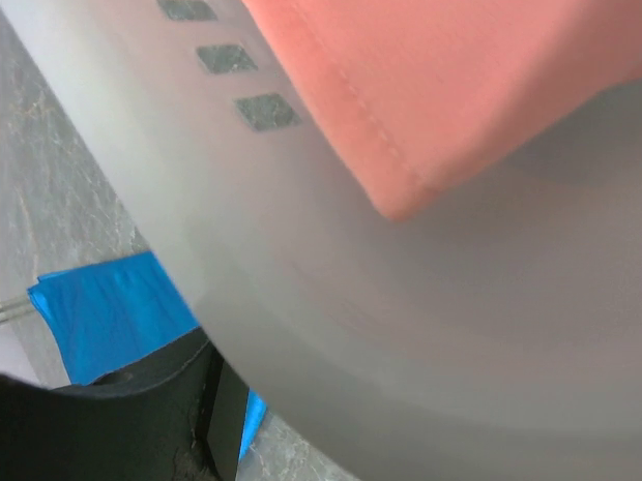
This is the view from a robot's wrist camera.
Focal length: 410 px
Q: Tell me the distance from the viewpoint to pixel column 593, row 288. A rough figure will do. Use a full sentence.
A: Seen from the camera, pixel column 593, row 288 lies at a depth of 0.11m.
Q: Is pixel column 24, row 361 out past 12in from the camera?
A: yes
